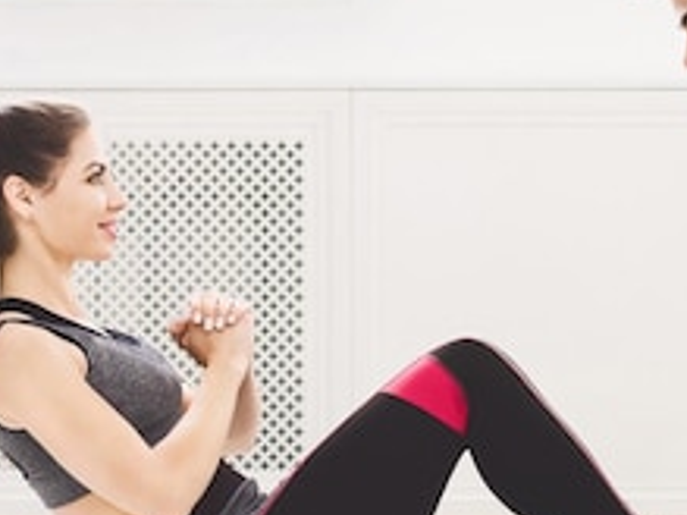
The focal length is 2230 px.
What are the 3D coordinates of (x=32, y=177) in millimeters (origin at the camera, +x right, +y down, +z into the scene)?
(-334, -87, 2470)

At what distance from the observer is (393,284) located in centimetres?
402

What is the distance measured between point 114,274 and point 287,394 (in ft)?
1.26

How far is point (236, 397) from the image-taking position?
2517 millimetres

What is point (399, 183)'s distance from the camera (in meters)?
4.03

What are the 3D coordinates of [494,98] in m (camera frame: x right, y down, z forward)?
(0.27, -0.29, 4.00)

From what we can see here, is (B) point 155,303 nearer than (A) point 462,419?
No

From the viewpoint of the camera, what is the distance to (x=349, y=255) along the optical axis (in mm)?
4028

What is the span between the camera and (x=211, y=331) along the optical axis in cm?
241

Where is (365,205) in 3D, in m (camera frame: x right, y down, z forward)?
(0.04, -0.09, 4.03)

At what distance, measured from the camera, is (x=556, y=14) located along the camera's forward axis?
4220mm

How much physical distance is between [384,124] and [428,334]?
388 mm

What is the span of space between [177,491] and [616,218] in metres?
1.77

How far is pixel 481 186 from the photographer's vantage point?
4.01m

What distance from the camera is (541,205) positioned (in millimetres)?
3997

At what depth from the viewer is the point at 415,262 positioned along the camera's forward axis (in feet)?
13.2

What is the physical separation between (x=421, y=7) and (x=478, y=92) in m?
0.33

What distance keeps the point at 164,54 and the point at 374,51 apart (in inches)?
15.9

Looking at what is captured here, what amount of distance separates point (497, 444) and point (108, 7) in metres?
2.08

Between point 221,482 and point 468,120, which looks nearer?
point 221,482

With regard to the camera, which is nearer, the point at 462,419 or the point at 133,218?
the point at 462,419
